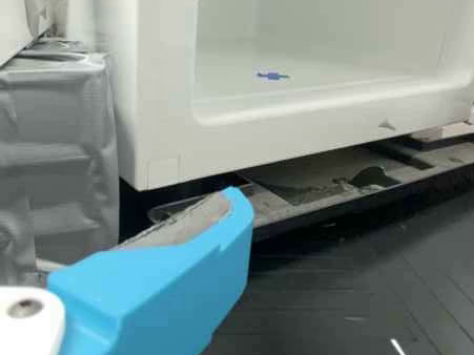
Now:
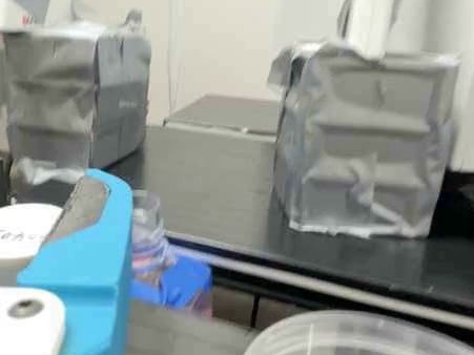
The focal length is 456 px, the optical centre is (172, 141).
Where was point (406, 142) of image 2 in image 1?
[62, 177]
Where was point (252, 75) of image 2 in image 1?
hidden
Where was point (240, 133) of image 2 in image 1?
out of view
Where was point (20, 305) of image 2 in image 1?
on the gripper
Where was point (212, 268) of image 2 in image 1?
out of view
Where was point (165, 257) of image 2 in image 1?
out of view
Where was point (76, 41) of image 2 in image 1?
out of view
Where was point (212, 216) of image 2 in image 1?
out of view
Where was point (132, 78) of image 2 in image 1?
out of view
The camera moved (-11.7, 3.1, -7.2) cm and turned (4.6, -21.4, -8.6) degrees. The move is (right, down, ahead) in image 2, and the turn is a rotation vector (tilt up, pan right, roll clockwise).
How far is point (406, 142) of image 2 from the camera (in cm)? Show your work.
Match in image 1: (62, 177)
Lens distortion: small
Corrected for the turn = (62, 177) rotated by (-4.6, 21.4, 8.6) degrees = (227, 209)
Disparity in x = 227 − 406 = -179 px
Pixels from centre = 227 − 172 = 55 px
Depth = (focal length × move right − pixels from centre × move ahead) / disparity = (456 × (-11.7) − 55 × (-7.2)) / (-179) = (-5335.2 − (-396)) / (-179) = -4939.2 / (-179) = 27.6 cm
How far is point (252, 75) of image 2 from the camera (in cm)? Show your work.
Match in image 1: hidden, so can't triangulate
Estimated depth ≈ 112.5 cm
